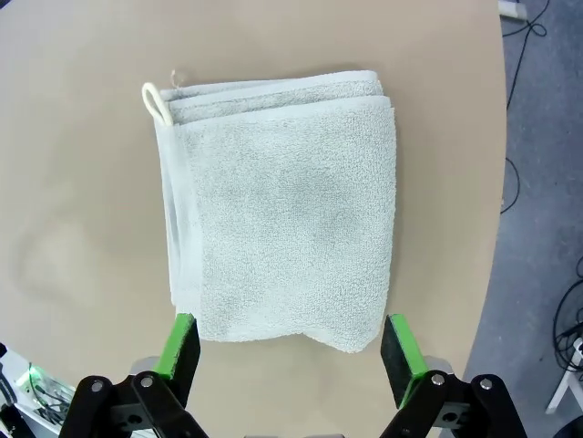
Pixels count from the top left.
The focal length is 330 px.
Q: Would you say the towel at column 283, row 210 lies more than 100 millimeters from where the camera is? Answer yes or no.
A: yes
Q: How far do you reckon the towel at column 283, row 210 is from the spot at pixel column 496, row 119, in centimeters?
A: around 16.2 centimeters
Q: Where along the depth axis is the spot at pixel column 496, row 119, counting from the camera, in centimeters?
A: around 19.0 centimeters
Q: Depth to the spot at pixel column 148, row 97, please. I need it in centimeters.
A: around 21.6 centimeters
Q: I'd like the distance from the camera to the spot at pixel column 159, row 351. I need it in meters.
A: around 0.313 meters
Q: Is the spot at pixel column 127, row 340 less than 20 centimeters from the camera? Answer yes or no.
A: no
